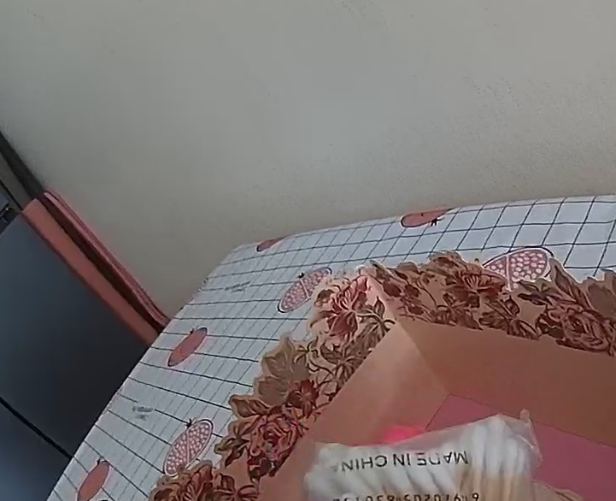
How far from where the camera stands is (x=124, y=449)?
58.6 cm

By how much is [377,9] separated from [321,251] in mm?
292

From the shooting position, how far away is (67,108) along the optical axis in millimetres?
1087

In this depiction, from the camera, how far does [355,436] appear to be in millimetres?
283

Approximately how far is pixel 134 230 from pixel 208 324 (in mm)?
728

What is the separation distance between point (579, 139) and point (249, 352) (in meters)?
0.396

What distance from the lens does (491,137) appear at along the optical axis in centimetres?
52.3

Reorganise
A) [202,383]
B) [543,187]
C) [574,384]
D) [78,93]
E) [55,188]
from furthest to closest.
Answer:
[55,188] → [78,93] → [202,383] → [543,187] → [574,384]

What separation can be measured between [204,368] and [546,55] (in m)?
0.485

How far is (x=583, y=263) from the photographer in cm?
35.1

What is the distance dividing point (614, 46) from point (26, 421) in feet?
5.017

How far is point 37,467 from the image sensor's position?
128.8 centimetres

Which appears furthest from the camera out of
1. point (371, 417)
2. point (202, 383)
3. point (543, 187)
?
point (202, 383)

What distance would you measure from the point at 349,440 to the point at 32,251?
1408 mm

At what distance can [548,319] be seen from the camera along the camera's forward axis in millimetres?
203

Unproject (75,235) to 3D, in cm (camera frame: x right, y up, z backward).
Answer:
(-71.9, 9.4, -152.7)

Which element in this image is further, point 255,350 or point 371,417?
point 255,350

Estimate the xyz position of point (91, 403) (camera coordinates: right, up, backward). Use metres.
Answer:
(-0.669, -0.399, -1.454)

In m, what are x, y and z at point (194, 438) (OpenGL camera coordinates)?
(-0.118, -0.176, -0.492)

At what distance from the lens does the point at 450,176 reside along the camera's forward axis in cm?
59.4

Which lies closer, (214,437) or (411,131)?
(214,437)

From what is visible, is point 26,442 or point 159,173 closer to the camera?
point 159,173

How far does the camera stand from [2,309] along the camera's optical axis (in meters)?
1.310
